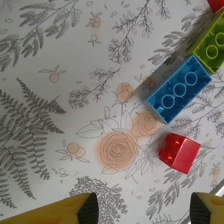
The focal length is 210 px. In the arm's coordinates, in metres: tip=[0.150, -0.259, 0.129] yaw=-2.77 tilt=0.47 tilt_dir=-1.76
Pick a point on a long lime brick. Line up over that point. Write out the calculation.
Long lime brick: pixel (217, 39)
Spot straight below the gripper: (112, 155)
Offset right in the image ≈ 0.107 m
Offset up in the image ≈ 0.114 m
Image right, in the arm's axes = (cos(yaw), sin(yaw)) = (cos(-2.77), sin(-2.77)) = (-0.932, -0.363)
Image up, in the arm's axes = (-sin(yaw), cos(yaw)) = (0.363, -0.932)
Move = offset right * image right + offset up * image up = 0.107 * (-0.932, -0.363) + 0.114 * (0.363, -0.932) = (-0.058, -0.145) m
New position = tip + move = (0.150, -0.259) + (-0.058, -0.145) = (0.092, -0.404) m
Distance to move = sqrt((-0.058)^2 + (-0.145)^2) = 0.156 m
Already lined up (within 0.02 m)? 0.156 >= 0.02, so no
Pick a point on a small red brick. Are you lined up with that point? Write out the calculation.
Small red brick: pixel (180, 153)
Spot straight below the gripper: (112, 155)
Offset right in the image ≈ 0.057 m
Offset up in the image ≈ 0.003 m
Image right, in the arm's axes = (cos(yaw), sin(yaw)) = (cos(-2.77), sin(-2.77)) = (-0.932, -0.363)
Image up, in the arm's axes = (-sin(yaw), cos(yaw)) = (0.363, -0.932)
Move = offset right * image right + offset up * image up = 0.057 * (-0.932, -0.363) + 0.003 * (0.363, -0.932) = (-0.052, -0.023) m
New position = tip + move = (0.150, -0.259) + (-0.052, -0.023) = (0.098, -0.282) m
Distance to move = sqrt((-0.052)^2 + (-0.023)^2) = 0.057 m
Lined up (within 0.02 m)? 0.057 >= 0.02, so no
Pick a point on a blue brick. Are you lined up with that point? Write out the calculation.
Blue brick: pixel (178, 90)
Spot straight below the gripper: (112, 155)
Offset right in the image ≈ 0.062 m
Offset up in the image ≈ 0.064 m
Image right, in the arm's axes = (cos(yaw), sin(yaw)) = (cos(-2.77), sin(-2.77)) = (-0.932, -0.363)
Image up, in the arm's axes = (-sin(yaw), cos(yaw)) = (0.363, -0.932)
Move = offset right * image right + offset up * image up = 0.062 * (-0.932, -0.363) + 0.064 * (0.363, -0.932) = (-0.035, -0.082) m
New position = tip + move = (0.150, -0.259) + (-0.035, -0.082) = (0.115, -0.341) m
Distance to move = sqrt((-0.035)^2 + (-0.082)^2) = 0.089 m
Lined up (within 0.02 m)? 0.089 >= 0.02, so no
